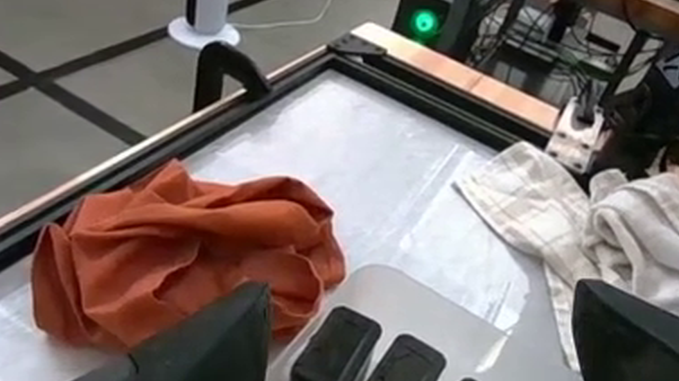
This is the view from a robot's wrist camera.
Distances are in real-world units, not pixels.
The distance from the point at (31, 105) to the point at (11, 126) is 0.13 m.
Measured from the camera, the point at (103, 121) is 2.00 m away.
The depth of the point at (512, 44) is 2.58 m.
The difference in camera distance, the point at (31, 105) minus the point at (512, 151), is 1.37 m.
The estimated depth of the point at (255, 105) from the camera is 0.62 m.
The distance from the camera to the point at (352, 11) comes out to 3.16 m.
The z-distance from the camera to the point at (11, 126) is 1.89 m.
